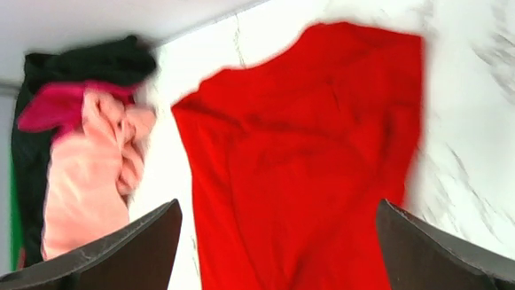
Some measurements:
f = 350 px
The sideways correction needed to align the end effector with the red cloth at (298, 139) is 0.017 m right.
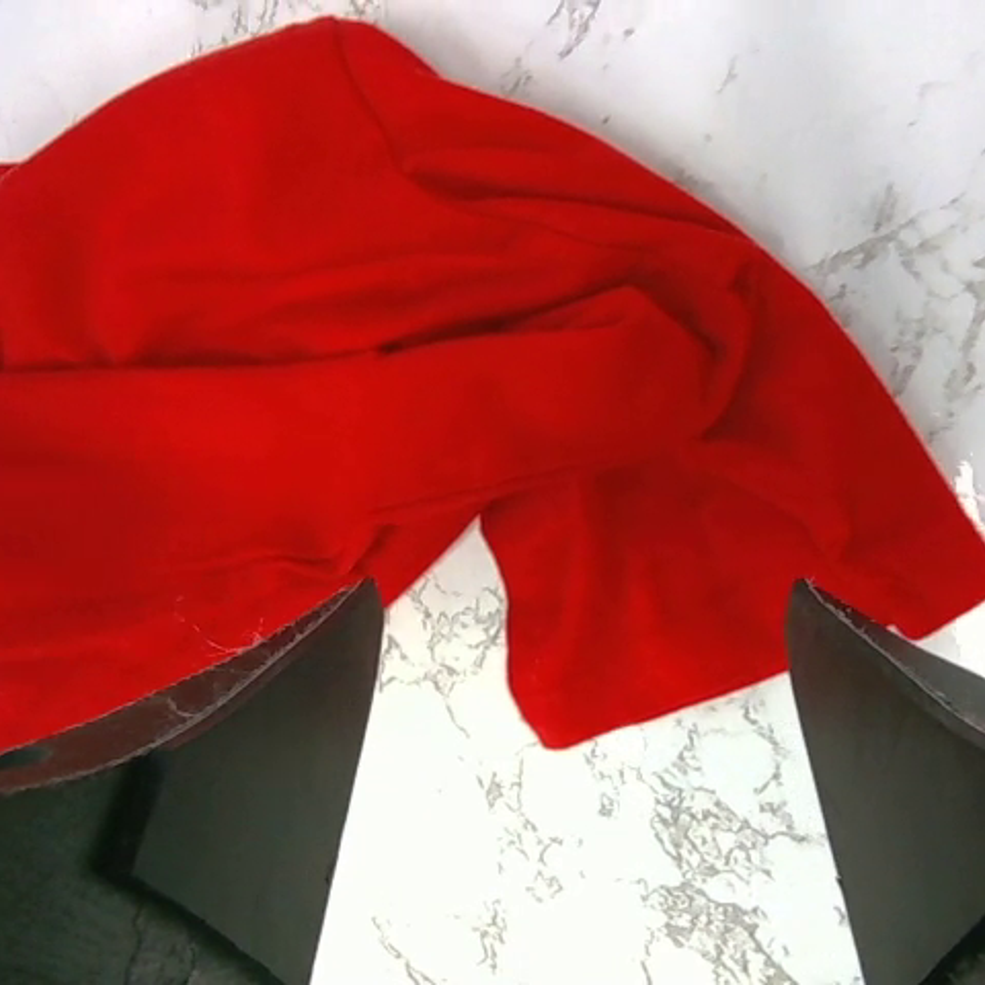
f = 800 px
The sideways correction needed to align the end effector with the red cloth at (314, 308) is 0.072 m left.
